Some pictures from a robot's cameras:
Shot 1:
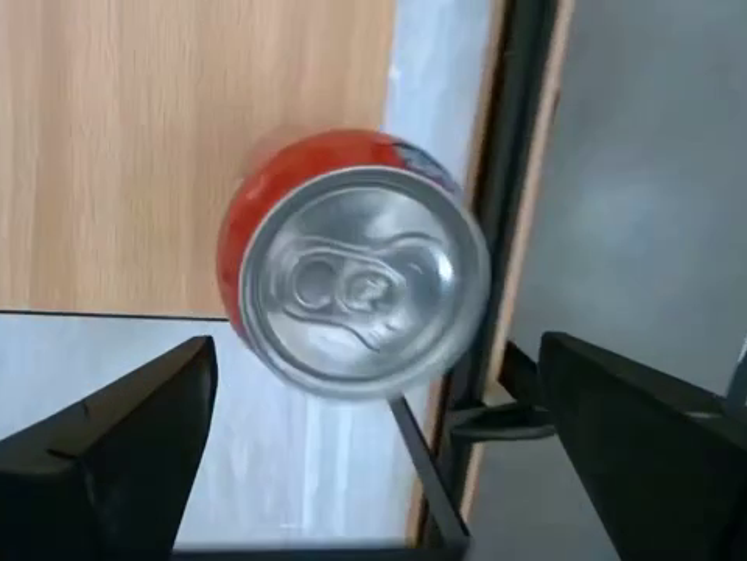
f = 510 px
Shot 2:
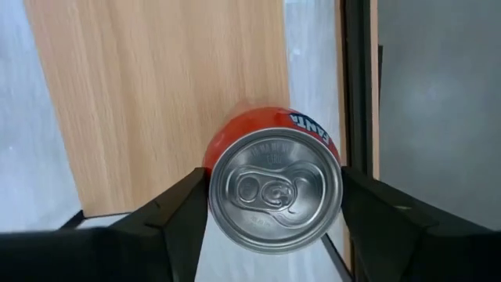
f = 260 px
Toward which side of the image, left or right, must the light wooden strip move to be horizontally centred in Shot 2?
Right

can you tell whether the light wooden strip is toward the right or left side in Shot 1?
Left

